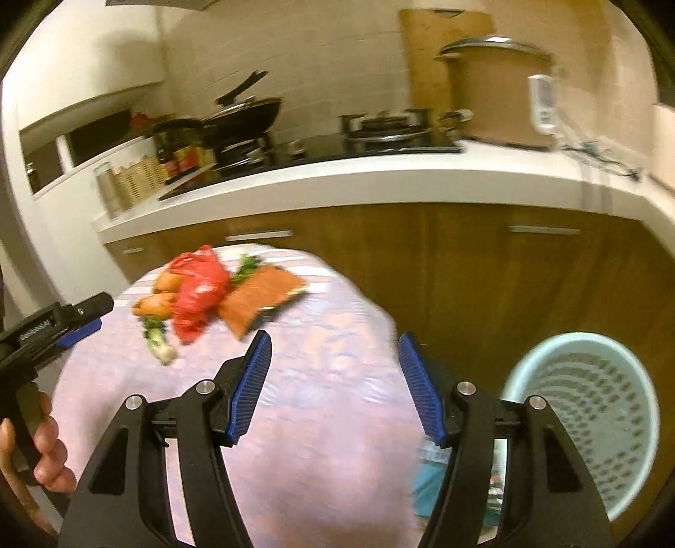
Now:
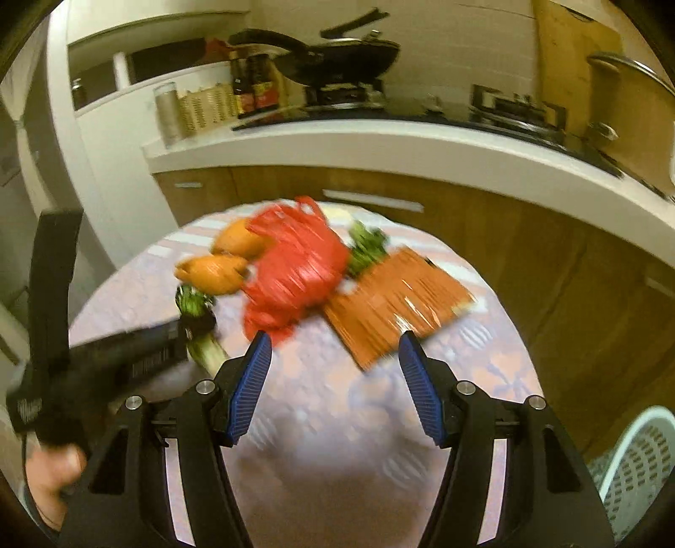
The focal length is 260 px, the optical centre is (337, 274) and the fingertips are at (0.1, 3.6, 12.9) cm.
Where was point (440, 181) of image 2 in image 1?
[300, 209]
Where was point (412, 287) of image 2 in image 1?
[264, 285]
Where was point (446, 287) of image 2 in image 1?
[287, 281]
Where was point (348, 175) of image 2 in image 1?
[239, 221]
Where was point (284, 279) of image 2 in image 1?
[190, 297]
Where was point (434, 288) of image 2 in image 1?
[276, 283]
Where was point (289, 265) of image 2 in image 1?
[191, 288]
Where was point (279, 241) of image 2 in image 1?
[186, 275]
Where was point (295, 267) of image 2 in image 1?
[194, 288]
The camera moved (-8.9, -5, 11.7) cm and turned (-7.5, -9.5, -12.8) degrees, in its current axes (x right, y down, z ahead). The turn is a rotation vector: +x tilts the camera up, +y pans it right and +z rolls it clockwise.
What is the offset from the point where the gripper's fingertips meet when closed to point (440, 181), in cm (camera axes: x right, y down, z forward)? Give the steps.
Match in image 1: (300, 209)
Lens distortion: too large to triangulate
Depth by eye ≈ 27.4 cm
Right of the camera ≈ 12.0 cm
Down from the camera ≈ -10.8 cm
Offset = (right, down, depth) − fingertips = (12.0, -10.8, 27.4) − (0.1, 3.6, 12.9) = (11.9, -14.4, 14.5) cm
Is that point where the fingertips would close? no
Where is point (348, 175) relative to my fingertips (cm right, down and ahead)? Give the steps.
Match in image 1: (239, 221)
Lens distortion: too large to triangulate
Depth by eye ≈ 33.2 cm
Right of the camera ≈ 1.5 cm
Down from the camera ≈ -13.3 cm
Offset = (right, down, depth) − fingertips = (1.5, -13.3, 33.2) − (0.1, 3.6, 12.9) = (1.4, -16.9, 20.3) cm
Is that point where the fingertips would close? no
